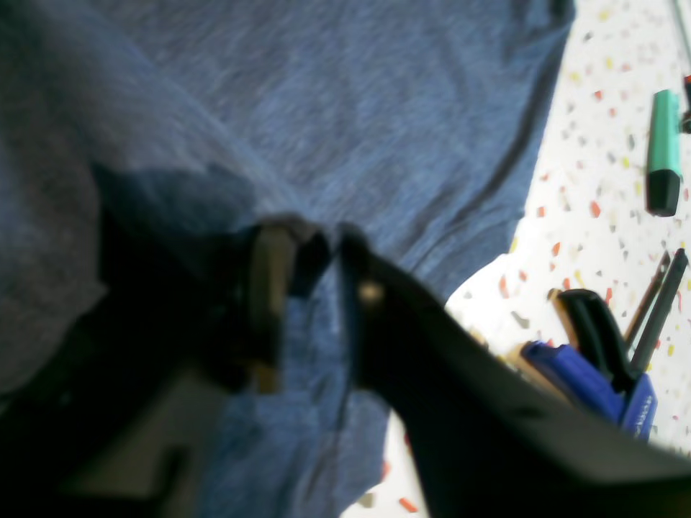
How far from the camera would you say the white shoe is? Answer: white shoe not found
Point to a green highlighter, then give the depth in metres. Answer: (663,150), 0.358 m
